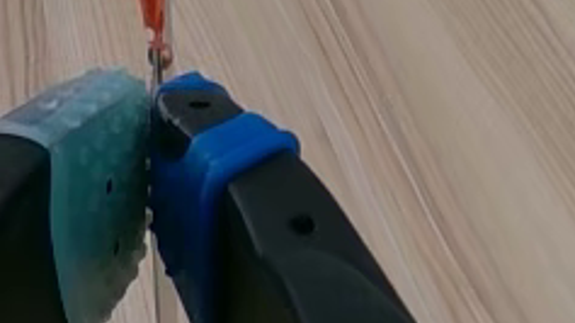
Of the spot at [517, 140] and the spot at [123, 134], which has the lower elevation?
The spot at [517, 140].
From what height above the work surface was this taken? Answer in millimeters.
382mm.
